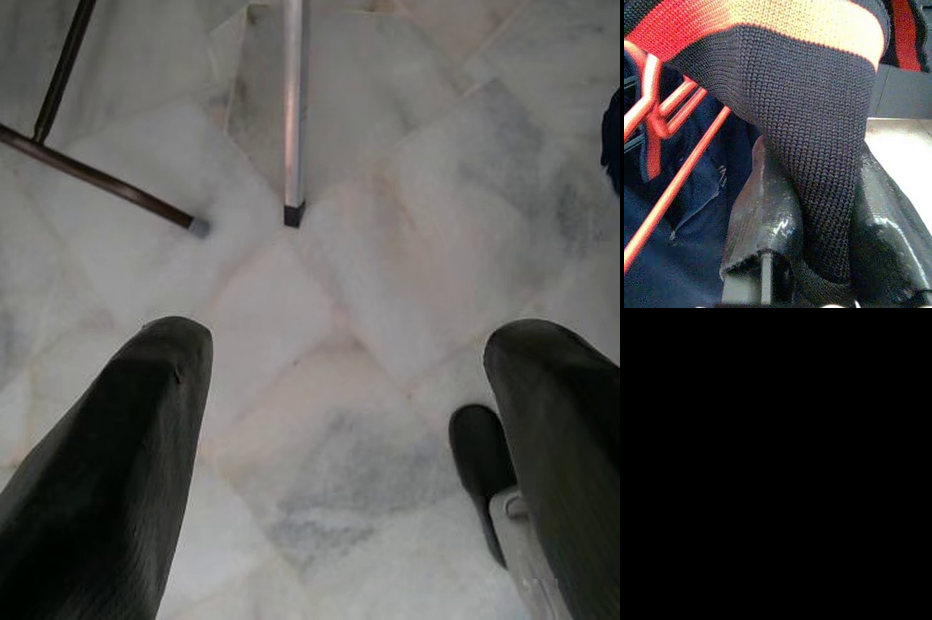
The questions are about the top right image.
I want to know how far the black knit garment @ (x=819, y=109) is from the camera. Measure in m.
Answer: 0.061 m.
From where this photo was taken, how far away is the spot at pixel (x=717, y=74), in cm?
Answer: 7.3 cm.
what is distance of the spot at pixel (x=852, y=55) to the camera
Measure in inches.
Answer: 2.5 in.
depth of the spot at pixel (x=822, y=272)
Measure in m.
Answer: 0.064 m.
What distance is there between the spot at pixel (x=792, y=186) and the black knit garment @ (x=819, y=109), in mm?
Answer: 19 mm.
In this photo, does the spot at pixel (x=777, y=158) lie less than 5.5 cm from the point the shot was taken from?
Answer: No.
